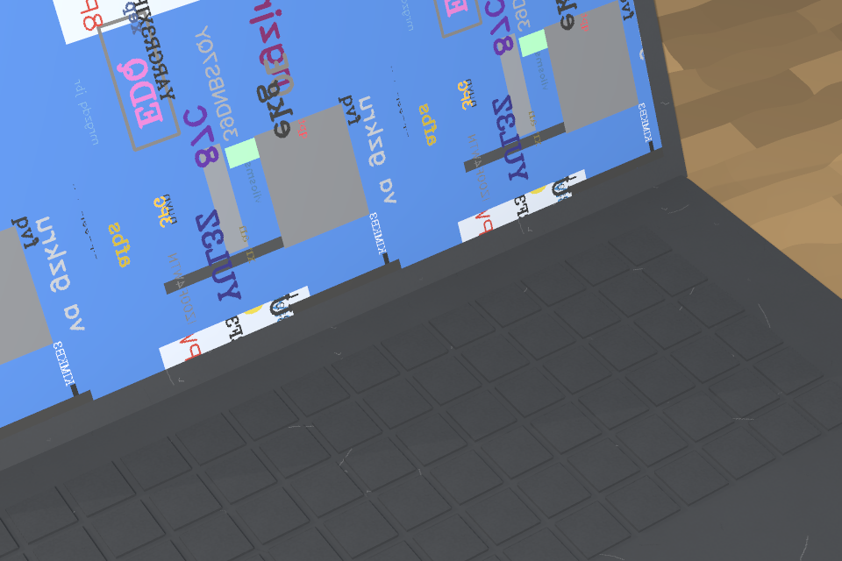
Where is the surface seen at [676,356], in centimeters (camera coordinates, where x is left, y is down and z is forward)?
(-8.3, 2.5, 59.5)

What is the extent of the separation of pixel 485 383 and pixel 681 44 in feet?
0.76

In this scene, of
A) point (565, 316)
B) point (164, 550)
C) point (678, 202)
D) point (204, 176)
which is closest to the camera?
point (164, 550)

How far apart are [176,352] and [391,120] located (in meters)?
0.10

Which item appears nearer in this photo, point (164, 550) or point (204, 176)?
point (164, 550)

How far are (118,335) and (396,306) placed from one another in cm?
9.8

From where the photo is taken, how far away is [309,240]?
1.953 feet

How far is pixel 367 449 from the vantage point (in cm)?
56.2

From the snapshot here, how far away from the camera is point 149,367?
574mm

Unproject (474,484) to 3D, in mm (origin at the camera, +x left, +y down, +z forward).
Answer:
(-16, 62, 551)

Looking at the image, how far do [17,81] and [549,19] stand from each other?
7.47 inches

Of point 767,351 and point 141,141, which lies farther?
point 767,351

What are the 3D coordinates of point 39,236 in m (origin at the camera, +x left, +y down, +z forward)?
(0.115, -0.013, 0.548)

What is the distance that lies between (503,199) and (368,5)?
0.282 ft

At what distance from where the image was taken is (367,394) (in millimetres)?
582

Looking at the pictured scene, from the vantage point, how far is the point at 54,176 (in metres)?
0.55

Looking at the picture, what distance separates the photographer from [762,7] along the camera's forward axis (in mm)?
779

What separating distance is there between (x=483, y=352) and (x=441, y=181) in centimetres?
6.3

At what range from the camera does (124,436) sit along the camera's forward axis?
1.859 feet

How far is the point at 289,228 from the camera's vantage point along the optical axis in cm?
59.1

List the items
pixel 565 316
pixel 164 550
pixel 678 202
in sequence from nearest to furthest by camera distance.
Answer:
1. pixel 164 550
2. pixel 565 316
3. pixel 678 202

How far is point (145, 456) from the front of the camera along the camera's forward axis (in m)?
0.56
